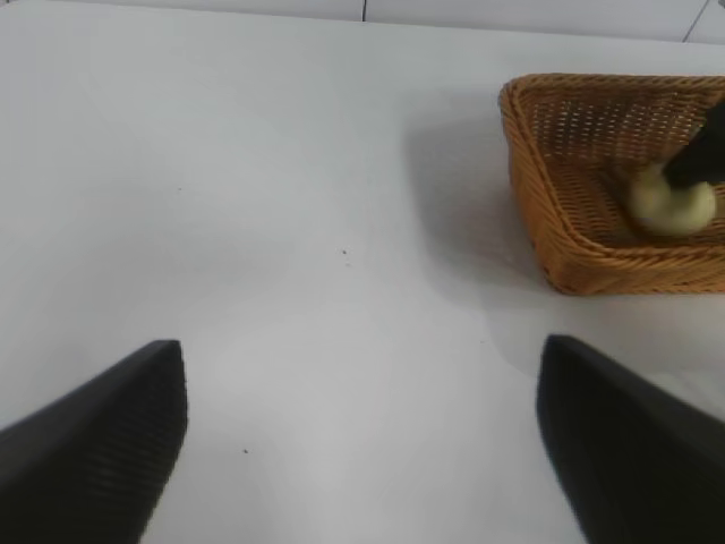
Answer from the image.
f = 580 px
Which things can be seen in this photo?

A brown woven basket, a pale yellowish item inside it, a dark object reaching over it, a white surface and two blurry dark gripper fingers.

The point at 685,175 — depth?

16.9 in.

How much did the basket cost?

The photo can't tell us that.

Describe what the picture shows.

A mostly bare white surface is seen from a gripper's camera, with a brown woven basket holding a pale item at the upper right.

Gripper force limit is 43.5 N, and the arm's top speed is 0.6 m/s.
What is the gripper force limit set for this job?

43.5 N

